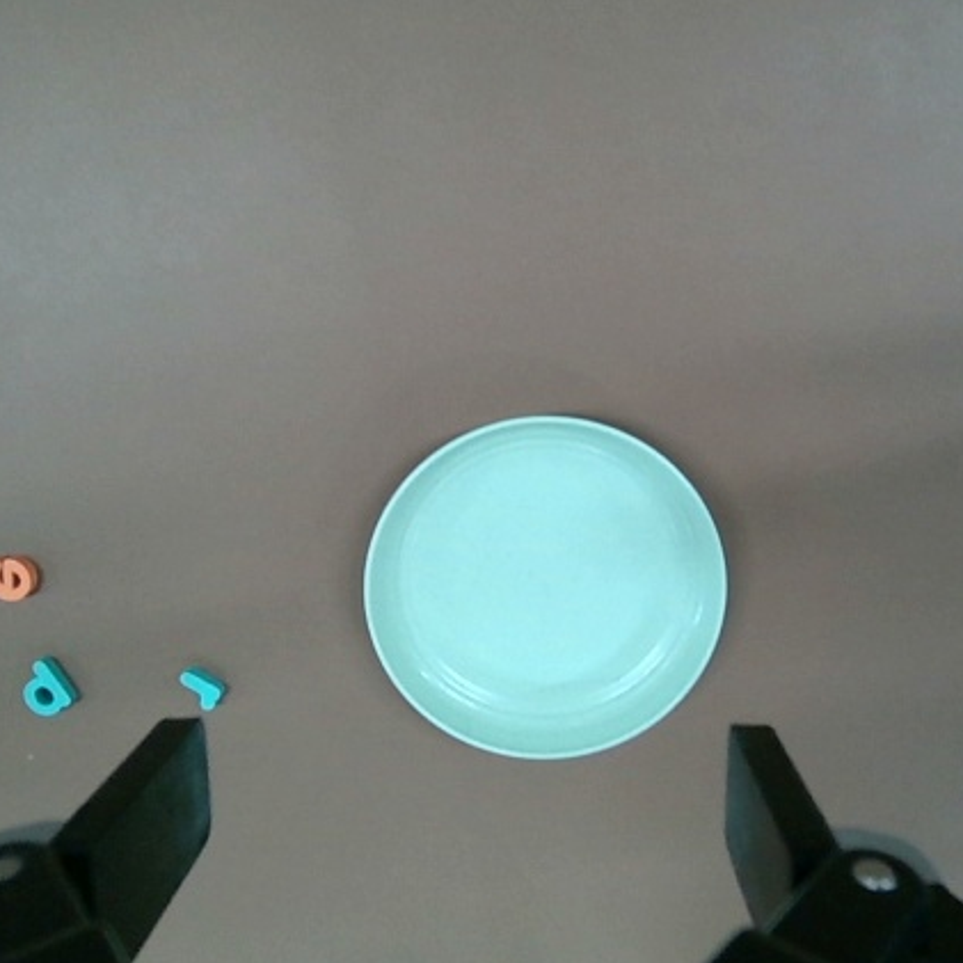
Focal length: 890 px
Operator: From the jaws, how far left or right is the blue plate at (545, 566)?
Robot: Approximately 2.0 cm to the right.
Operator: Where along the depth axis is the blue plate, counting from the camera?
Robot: I'd estimate 50.3 cm.
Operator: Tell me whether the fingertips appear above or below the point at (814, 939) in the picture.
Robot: In the picture, the fingertips are above the point at (814, 939).
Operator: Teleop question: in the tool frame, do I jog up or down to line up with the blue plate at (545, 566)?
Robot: It's down in the gripper's frame.
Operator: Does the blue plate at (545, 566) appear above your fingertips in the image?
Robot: Yes.
